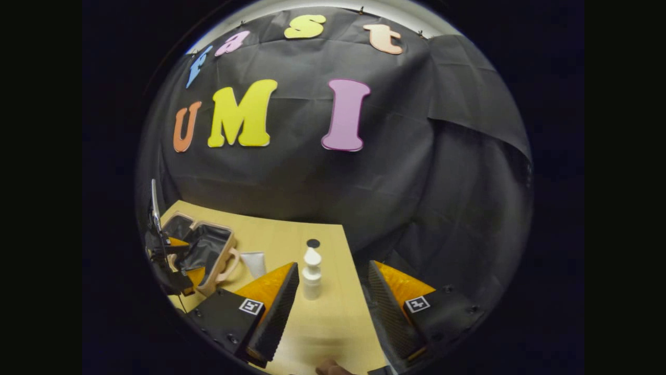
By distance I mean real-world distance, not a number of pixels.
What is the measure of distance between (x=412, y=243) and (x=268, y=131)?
963 millimetres

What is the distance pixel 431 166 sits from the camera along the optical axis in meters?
0.77

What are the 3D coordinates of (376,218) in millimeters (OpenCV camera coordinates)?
(225, 178, 851)

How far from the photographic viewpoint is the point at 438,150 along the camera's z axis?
0.73m

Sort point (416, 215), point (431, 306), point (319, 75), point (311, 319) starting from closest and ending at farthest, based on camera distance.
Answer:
point (431, 306) → point (311, 319) → point (319, 75) → point (416, 215)

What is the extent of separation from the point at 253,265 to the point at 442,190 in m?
0.83

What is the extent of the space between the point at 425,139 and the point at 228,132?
91.0cm

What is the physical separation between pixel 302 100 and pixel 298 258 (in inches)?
27.02

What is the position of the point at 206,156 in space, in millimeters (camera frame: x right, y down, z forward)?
(-580, -179, 627)

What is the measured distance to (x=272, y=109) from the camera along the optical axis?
0.60 metres

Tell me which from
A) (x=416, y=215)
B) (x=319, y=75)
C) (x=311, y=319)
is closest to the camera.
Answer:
(x=311, y=319)

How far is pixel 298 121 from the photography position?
623 mm

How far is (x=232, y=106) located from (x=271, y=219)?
0.63 metres

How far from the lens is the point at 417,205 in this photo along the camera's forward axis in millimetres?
847

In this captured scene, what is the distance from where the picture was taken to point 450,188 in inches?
26.25

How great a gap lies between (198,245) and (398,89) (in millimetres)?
1117

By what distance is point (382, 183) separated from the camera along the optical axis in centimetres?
78.9

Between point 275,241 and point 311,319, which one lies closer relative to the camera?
point 311,319

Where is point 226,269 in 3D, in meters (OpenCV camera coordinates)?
(-0.357, 0.300, 0.422)

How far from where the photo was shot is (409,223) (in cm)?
89.5

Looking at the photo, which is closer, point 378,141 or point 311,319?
point 311,319

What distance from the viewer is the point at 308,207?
2.562ft
